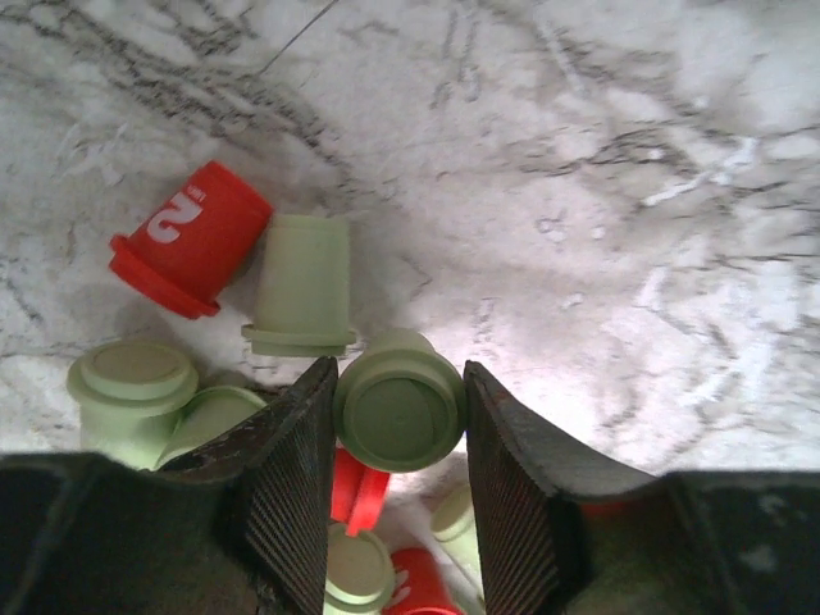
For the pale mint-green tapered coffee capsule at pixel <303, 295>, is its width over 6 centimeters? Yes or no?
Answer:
no
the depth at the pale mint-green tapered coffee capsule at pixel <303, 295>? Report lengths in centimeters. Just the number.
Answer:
14.7
